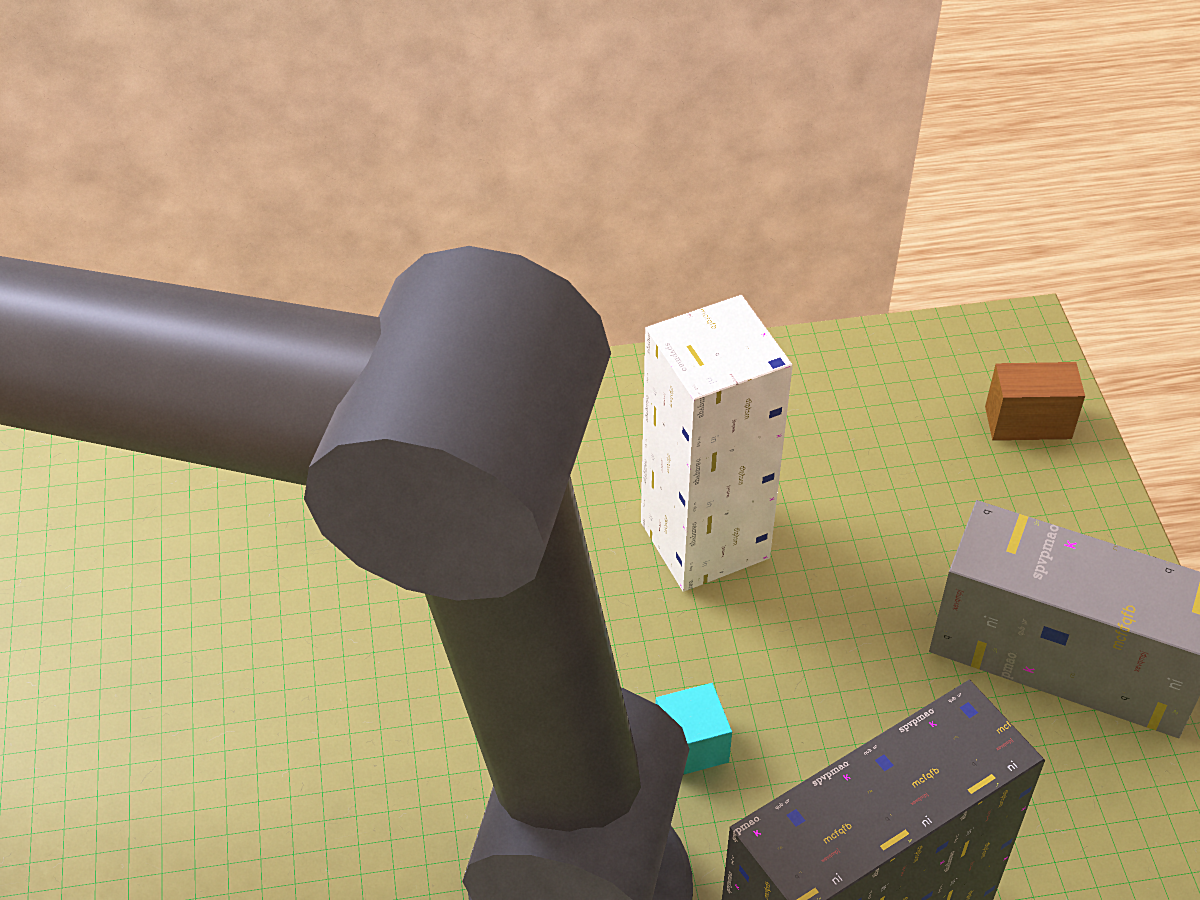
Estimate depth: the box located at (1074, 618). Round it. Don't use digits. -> one hundred eight centimetres
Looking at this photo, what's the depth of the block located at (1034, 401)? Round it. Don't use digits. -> one hundred twenty-six centimetres
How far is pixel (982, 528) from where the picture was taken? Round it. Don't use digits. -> one hundred twelve centimetres
